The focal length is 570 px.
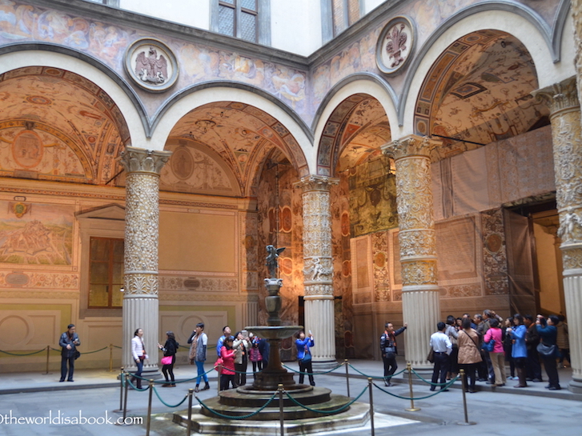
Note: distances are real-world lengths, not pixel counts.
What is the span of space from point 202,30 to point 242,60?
4.34 feet

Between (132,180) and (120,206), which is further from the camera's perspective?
(120,206)

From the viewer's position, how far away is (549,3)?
32.5 ft

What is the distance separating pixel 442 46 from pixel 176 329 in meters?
11.4

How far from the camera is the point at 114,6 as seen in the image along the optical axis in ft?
44.6

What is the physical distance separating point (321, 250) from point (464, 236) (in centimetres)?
406

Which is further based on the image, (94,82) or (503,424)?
(94,82)

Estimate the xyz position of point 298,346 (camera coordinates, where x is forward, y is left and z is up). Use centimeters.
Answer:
(1128, -14, -252)

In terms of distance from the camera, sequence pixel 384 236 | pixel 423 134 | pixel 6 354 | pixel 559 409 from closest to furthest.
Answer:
pixel 559 409, pixel 423 134, pixel 6 354, pixel 384 236

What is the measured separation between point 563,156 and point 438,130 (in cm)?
747

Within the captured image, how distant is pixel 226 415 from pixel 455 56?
873 cm

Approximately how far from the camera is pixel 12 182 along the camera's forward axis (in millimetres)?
16285

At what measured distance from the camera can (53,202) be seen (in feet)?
55.3

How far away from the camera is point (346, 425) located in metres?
7.38

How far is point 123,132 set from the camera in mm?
13856

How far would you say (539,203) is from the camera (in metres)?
14.3

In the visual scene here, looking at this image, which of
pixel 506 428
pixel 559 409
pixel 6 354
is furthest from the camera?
pixel 6 354

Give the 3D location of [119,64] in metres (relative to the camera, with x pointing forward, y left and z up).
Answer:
(13.48, 4.01, 3.60)

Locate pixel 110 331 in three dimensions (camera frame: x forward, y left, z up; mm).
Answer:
(16947, 5318, -3342)

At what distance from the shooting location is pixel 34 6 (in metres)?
12.6

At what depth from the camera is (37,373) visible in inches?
606

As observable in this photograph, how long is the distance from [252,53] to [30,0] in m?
5.42

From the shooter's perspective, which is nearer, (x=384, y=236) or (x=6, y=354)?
(x=6, y=354)
